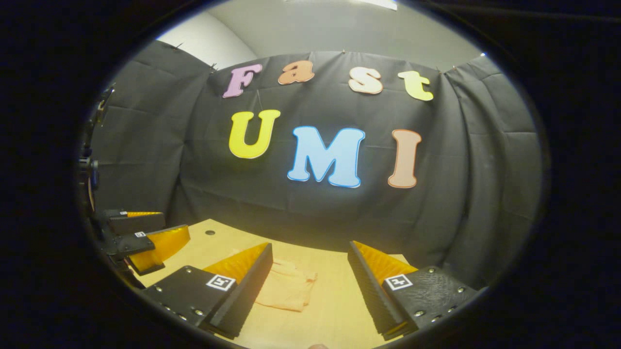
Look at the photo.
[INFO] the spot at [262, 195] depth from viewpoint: 76.5cm
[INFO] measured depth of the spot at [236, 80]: 75.4cm
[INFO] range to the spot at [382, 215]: 64.8cm
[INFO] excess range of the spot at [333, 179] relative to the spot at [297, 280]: 24.5cm
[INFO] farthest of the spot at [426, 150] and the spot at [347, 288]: the spot at [426, 150]
